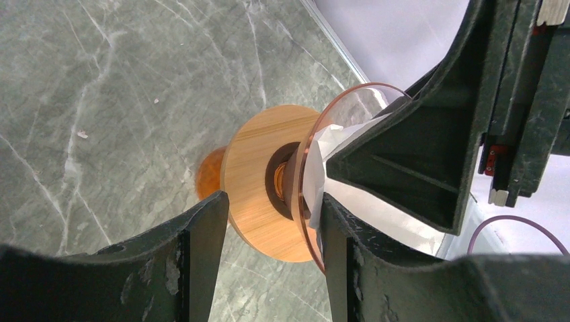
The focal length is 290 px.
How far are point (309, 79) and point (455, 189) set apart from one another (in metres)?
0.33

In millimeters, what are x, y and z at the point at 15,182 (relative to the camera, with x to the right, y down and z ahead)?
(-230, 17, 246)

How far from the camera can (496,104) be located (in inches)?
3.96

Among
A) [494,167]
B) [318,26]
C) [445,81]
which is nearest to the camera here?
[445,81]

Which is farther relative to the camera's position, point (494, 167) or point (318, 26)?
point (318, 26)

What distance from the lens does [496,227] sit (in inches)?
23.89

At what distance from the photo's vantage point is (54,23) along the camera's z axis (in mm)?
274

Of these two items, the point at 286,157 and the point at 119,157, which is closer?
the point at 286,157

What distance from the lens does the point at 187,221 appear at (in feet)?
0.33

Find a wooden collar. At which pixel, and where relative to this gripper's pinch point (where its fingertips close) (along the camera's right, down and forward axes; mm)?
(259, 180), offset (-12, -5, 56)

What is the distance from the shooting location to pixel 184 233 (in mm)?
88

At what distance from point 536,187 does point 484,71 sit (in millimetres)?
62

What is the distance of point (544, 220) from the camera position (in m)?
0.53

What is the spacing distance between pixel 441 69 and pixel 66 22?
0.34 meters

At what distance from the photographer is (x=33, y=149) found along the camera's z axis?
25.5 cm

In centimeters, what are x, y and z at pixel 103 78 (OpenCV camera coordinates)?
(-18.1, -8.5, 28.9)

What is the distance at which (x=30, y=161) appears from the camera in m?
0.25

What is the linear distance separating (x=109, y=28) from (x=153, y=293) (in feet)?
1.06
